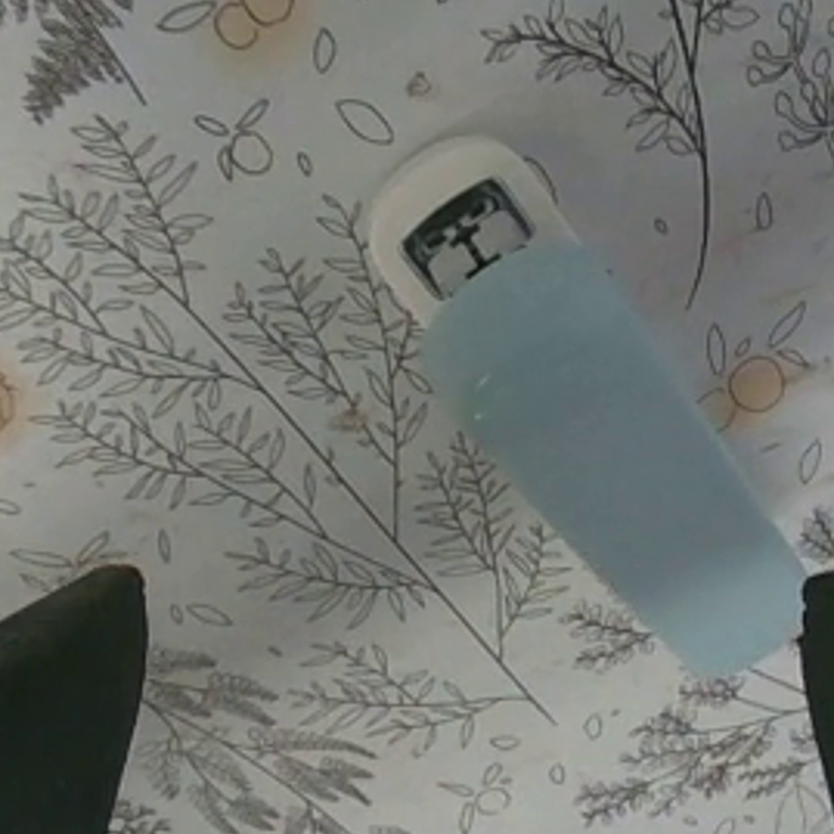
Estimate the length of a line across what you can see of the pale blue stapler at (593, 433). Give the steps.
True size ~ 10.8 cm
Edge pixels: (405, 165), (756, 665)
Size in the image = sqrt((756 - 405)**2 + (665 - 165)**2) = 611 px
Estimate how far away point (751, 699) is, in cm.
28.1
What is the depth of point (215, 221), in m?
0.197
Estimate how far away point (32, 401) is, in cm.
20.4
